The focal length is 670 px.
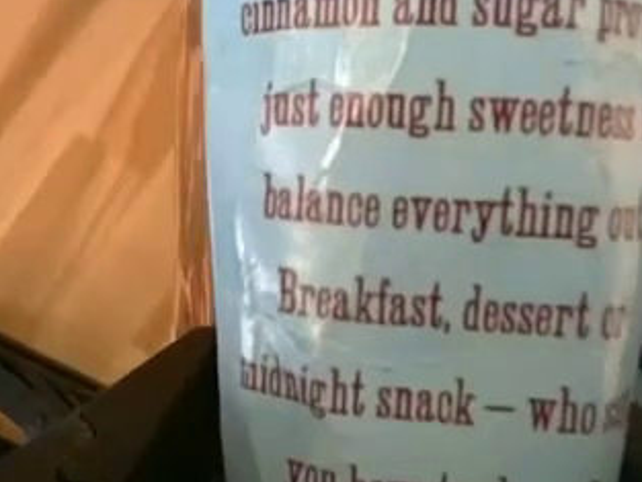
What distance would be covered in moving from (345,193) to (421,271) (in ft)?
0.033

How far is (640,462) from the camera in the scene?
0.065 meters

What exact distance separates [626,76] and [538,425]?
3.3 cm

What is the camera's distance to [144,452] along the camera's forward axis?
0.215ft

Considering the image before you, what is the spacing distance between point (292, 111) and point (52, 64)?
28.5 centimetres

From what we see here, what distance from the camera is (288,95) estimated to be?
0.065m

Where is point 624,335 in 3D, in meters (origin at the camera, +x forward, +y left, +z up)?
(0.063, -0.028, -0.009)

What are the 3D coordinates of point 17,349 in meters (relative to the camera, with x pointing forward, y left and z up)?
(0.347, 0.163, -0.058)

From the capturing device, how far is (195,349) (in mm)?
95

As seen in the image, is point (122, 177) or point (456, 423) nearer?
point (456, 423)

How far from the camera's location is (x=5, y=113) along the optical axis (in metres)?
0.310

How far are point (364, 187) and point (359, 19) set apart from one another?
0.050 feet

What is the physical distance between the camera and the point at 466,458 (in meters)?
0.063

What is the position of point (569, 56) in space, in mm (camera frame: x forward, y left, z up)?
(59, -22, 16)

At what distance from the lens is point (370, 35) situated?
6.1cm

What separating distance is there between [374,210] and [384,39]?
0.015 meters

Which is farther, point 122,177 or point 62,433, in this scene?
point 122,177

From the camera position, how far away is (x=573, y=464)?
0.207 feet

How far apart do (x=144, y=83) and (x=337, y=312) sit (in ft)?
0.957

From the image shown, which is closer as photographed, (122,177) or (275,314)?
(275,314)

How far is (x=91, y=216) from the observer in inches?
13.42
